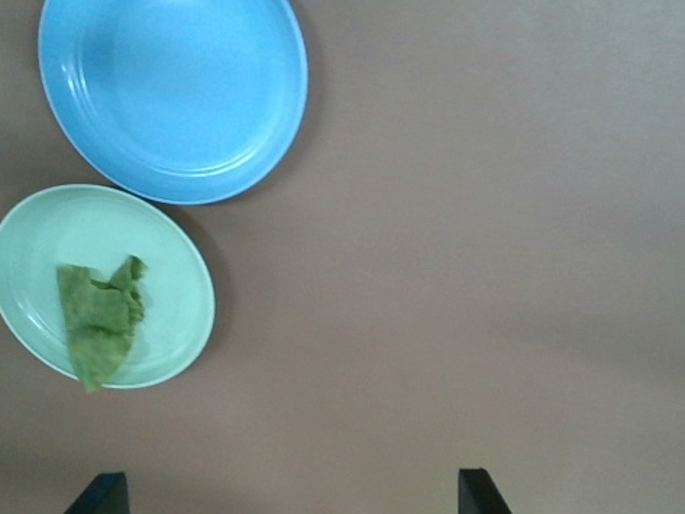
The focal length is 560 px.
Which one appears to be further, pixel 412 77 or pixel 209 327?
pixel 209 327

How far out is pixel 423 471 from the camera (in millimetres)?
580

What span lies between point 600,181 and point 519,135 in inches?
3.10

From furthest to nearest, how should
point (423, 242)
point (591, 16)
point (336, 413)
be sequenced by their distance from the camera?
point (336, 413) > point (423, 242) > point (591, 16)

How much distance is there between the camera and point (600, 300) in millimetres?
498

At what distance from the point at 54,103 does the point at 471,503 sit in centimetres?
42.0

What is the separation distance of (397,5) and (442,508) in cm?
49.9

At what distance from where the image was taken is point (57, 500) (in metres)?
0.62

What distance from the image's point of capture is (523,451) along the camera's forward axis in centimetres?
56.5

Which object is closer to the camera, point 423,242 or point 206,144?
point 206,144

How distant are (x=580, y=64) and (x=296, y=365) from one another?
0.35 meters

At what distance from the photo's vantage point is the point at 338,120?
448 mm

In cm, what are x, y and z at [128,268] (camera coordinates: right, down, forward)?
(-18.8, 1.0, 48.8)

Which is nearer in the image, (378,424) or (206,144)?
(206,144)

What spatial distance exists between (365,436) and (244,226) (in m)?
0.25

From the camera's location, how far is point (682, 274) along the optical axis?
1.593 feet

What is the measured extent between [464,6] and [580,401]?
374 millimetres

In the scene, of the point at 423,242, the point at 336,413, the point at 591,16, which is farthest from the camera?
the point at 336,413

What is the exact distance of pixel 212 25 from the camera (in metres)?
0.42

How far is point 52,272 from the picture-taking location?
19.75 inches

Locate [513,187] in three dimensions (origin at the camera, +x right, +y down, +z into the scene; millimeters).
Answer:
(140, -57, 463)

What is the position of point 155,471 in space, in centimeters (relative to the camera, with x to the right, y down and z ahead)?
(-20.3, 23.3, 59.5)

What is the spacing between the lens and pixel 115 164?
44.6 cm
